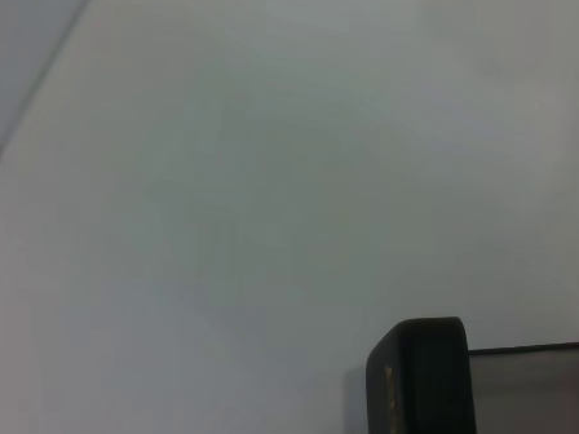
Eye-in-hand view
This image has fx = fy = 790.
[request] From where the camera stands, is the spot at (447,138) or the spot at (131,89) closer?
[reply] The spot at (447,138).
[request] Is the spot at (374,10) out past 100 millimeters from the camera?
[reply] Yep.
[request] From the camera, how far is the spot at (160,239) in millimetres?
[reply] About 327 millimeters.
